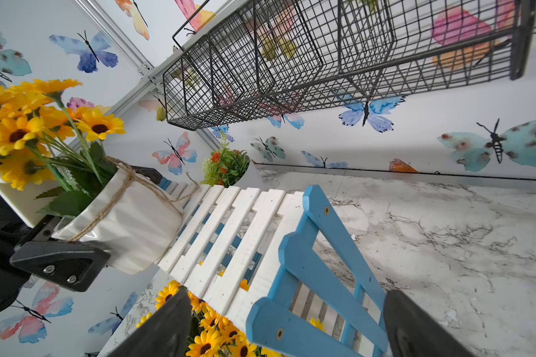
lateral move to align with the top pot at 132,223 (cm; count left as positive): 15.7
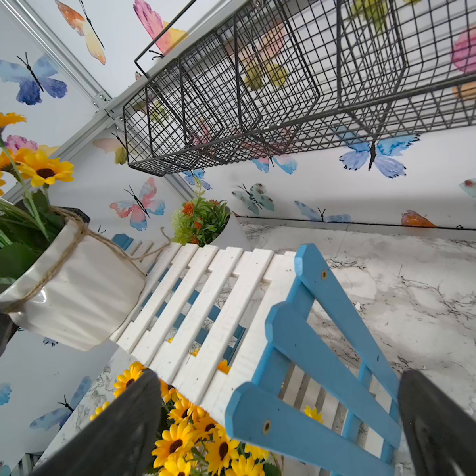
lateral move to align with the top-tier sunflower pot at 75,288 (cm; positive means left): 16.7
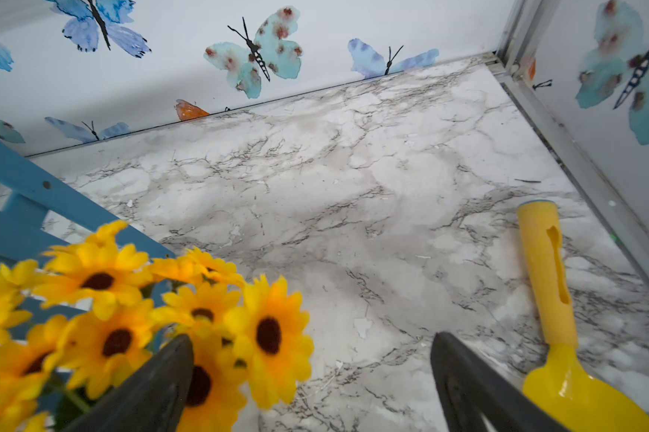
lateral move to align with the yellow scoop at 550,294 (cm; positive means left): -17.5
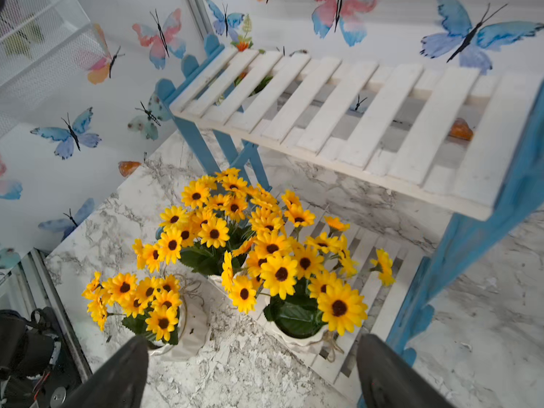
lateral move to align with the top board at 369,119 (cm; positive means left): -8.3
